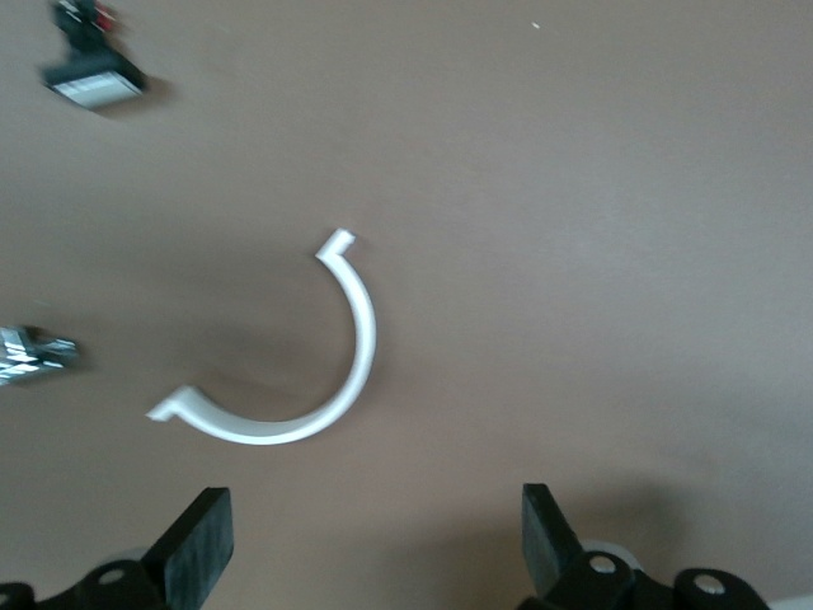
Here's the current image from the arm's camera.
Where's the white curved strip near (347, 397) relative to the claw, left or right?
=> left
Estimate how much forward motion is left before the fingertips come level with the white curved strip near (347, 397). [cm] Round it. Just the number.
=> 20
